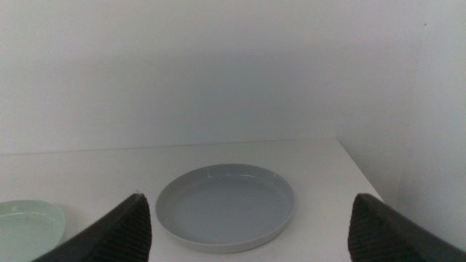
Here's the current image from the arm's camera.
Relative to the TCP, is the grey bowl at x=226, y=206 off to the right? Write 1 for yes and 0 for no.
0

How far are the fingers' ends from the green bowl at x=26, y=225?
43.6 centimeters

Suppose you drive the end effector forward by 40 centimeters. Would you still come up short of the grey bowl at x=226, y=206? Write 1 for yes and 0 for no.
0

